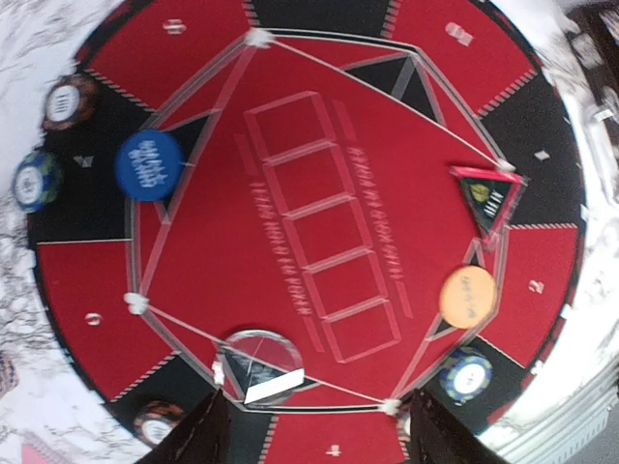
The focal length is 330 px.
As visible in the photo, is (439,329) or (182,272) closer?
(182,272)

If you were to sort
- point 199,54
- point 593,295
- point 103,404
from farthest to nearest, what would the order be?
point 593,295 > point 103,404 > point 199,54

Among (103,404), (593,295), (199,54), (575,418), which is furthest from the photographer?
(575,418)

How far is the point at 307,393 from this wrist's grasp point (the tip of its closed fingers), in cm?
14.7

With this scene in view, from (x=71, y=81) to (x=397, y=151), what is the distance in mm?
237

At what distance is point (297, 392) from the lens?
225 mm

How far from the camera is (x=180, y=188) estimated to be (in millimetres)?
201

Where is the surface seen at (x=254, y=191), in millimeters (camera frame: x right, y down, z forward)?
(-39, -30, 205)

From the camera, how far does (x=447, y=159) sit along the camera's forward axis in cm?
21.4

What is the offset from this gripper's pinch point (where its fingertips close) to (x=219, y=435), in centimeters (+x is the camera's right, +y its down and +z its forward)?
(-3.0, 0.5, -1.1)

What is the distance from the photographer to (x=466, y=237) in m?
0.222

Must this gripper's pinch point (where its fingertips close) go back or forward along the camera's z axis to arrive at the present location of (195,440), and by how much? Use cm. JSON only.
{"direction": "back", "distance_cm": 2.6}

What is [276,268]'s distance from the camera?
21.2 cm

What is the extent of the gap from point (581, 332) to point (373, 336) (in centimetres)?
23.5

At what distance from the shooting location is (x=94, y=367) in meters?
0.209

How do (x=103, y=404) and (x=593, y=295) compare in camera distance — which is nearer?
(x=103, y=404)

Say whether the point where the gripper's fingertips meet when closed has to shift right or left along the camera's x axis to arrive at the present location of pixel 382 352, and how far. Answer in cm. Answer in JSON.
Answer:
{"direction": "right", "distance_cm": 4.8}

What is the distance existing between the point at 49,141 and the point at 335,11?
0.235 meters

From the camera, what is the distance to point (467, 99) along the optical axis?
0.210 m

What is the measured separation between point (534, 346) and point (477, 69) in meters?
0.244

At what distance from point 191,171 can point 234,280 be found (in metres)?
0.078

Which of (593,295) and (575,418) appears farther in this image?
(575,418)

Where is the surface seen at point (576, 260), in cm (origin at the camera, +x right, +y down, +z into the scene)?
(24.3, 2.0, 23.7)

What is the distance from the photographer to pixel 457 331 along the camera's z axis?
0.230 m

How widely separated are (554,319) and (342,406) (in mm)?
208

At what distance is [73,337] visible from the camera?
204 mm

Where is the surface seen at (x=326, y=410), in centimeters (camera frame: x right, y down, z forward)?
(0.8, 13.2, 22.9)
